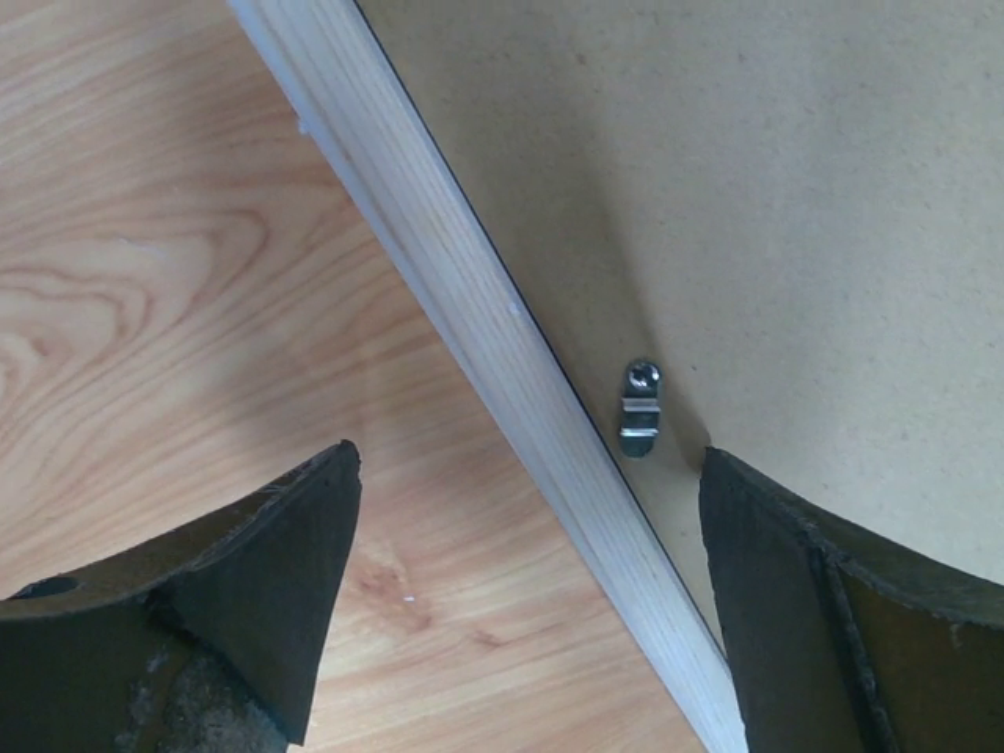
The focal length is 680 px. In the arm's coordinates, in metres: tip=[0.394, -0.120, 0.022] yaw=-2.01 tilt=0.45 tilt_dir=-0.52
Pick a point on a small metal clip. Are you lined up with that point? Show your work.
Small metal clip: pixel (639, 430)
Spot straight below the gripper: (525, 446)
Gap right in the image ≈ 0.026 m
Gap up in the image ≈ 0.004 m
Image right, in the arm's axes = (cos(yaw), sin(yaw)) = (cos(-2.01), sin(-2.01)) = (-0.425, -0.905)
Image up, in the arm's axes = (-sin(yaw), cos(yaw)) = (0.905, -0.425)
Move = gap right × image right + gap up × image up = 0.026 × (-0.425, -0.905) + 0.004 × (0.905, -0.425) = (-0.007, -0.025) m
Goal = tip + move = (0.394, -0.120) + (-0.007, -0.025) = (0.387, -0.145) m
Length of the move = √((-0.007)² + (-0.025)²) = 0.026 m
Lined up (within 0.02 m)? 0.026 ≥ 0.02, so no
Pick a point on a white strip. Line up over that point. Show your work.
White strip: pixel (311, 35)
Spot straight below the gripper: (525, 446)
Gap right in the image ≈ -0.038 m
Gap up in the image ≈ 0.083 m
Image right, in the arm's axes = (cos(yaw), sin(yaw)) = (cos(-2.01), sin(-2.01)) = (-0.425, -0.905)
Image up, in the arm's axes = (-sin(yaw), cos(yaw)) = (0.905, -0.425)
Move = gap right × image right + gap up × image up = -0.038 × (-0.425, -0.905) + 0.083 × (0.905, -0.425) = (0.091, -0.001) m
Goal = tip + move = (0.394, -0.120) + (0.091, -0.001) = (0.485, -0.121) m
Length of the move = √(0.091² + (-0.001)²) = 0.091 m
Lined up already (within 0.02 m)? 0.091 ≥ 0.02, so no
